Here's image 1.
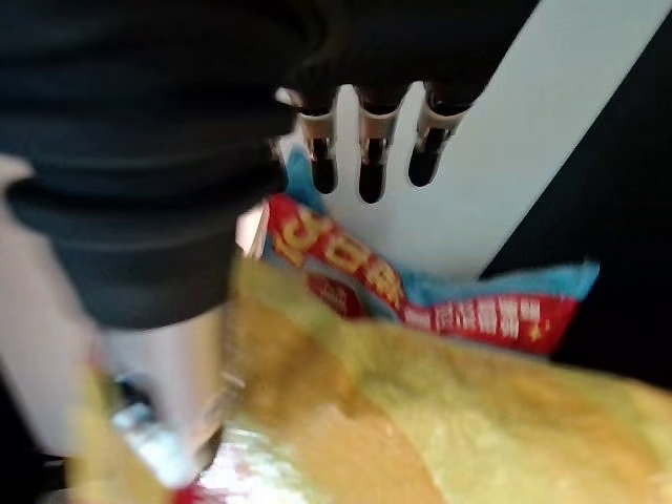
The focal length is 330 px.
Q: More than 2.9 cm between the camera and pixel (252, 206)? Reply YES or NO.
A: YES.
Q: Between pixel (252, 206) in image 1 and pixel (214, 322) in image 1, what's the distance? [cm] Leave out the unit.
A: 2.9
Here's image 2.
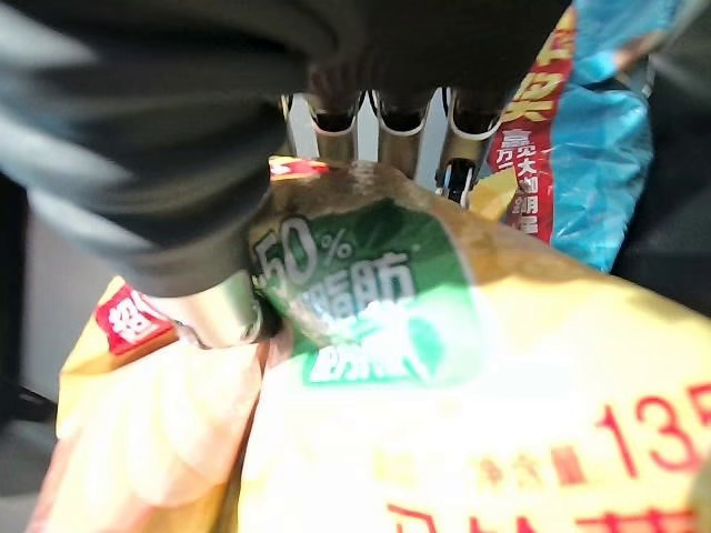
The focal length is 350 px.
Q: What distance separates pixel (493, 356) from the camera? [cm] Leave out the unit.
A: 6.5
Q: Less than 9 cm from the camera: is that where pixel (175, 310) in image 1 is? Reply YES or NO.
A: YES.
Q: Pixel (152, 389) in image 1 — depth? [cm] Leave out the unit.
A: 7.9
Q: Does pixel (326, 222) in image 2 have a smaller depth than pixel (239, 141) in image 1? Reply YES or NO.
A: NO.
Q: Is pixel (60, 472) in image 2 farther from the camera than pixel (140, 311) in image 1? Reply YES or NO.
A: YES.
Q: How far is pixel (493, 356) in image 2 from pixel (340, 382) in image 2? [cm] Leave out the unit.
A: 3.0
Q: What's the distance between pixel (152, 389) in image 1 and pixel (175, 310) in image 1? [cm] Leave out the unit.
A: 2.7
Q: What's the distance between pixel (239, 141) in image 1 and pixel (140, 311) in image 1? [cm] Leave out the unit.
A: 3.7
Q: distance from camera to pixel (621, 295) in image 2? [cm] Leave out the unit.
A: 6.7
